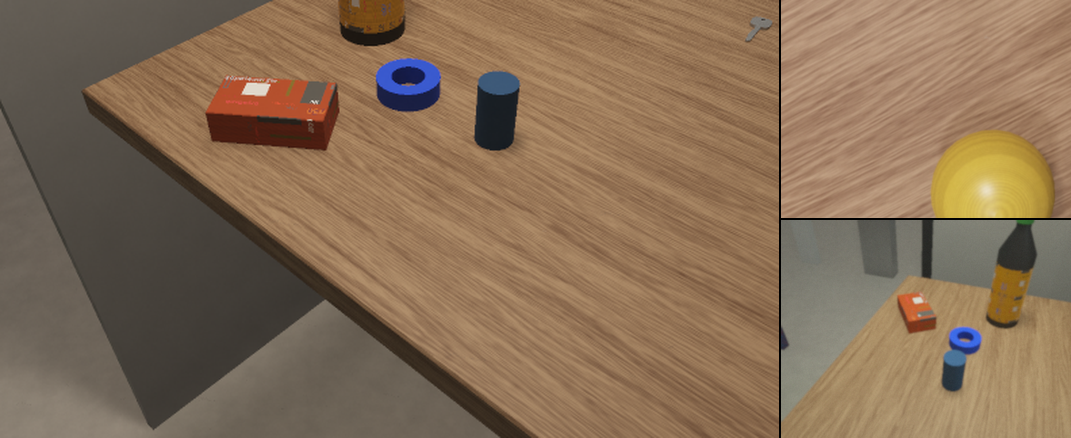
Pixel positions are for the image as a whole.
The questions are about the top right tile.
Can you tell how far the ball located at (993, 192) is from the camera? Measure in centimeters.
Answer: 17.0 centimeters
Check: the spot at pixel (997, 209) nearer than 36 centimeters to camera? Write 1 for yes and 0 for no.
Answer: 1
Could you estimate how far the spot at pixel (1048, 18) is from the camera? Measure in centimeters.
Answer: 20.8 centimeters
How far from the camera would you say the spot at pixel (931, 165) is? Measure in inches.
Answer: 8.8 inches
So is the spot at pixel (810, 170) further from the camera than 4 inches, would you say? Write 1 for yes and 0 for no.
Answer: 1
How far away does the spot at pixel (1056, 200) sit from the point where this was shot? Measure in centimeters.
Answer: 22.2 centimeters
